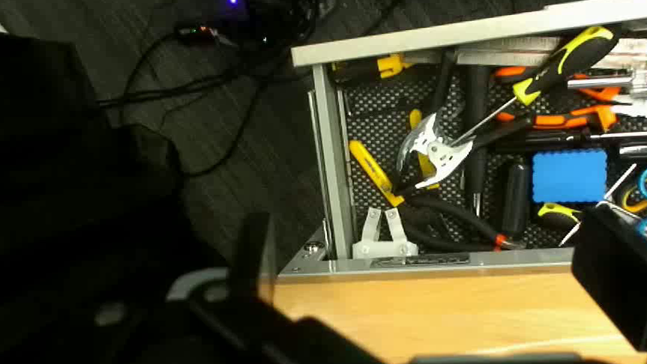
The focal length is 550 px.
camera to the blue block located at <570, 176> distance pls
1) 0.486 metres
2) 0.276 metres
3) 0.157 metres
1

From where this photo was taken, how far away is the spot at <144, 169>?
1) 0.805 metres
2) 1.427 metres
2

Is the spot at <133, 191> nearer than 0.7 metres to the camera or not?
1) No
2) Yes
1

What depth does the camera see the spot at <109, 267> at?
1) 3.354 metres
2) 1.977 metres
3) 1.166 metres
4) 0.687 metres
3

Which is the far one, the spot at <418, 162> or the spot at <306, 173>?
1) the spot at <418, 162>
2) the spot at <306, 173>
2

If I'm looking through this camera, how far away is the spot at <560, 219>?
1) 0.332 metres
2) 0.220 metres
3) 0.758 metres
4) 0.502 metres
4

